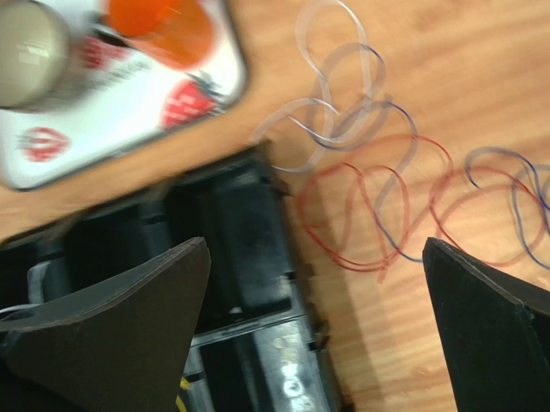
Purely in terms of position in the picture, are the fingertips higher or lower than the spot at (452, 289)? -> Higher.
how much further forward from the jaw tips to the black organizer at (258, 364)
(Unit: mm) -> 39 millimetres.
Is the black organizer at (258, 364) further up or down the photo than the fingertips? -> Down.
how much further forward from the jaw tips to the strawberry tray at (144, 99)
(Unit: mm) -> 303 millimetres.
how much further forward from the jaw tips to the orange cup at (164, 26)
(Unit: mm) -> 277 millimetres.
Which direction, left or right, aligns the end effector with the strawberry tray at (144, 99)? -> Left.
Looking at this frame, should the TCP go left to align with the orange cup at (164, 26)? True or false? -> True.
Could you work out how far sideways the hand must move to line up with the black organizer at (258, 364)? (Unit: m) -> 0.062 metres left.
